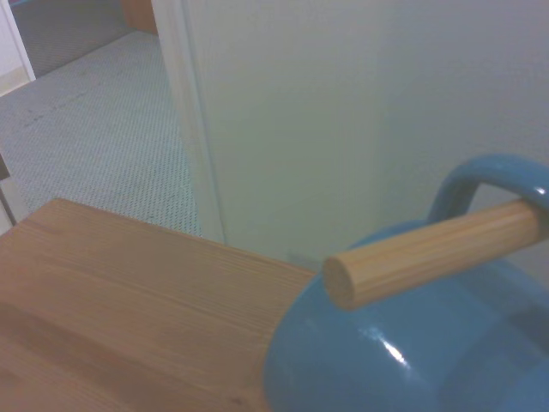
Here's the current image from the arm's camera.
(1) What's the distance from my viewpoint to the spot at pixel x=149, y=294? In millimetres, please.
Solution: roughly 441 millimetres
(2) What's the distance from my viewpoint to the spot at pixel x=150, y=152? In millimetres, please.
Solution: roughly 2359 millimetres
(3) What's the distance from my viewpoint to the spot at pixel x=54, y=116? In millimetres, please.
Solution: roughly 2770 millimetres
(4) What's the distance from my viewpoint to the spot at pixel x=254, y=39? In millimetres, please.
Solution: roughly 729 millimetres
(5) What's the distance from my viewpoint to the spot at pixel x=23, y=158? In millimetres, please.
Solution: roughly 2426 millimetres
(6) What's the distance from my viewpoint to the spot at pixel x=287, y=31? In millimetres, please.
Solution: roughly 695 millimetres
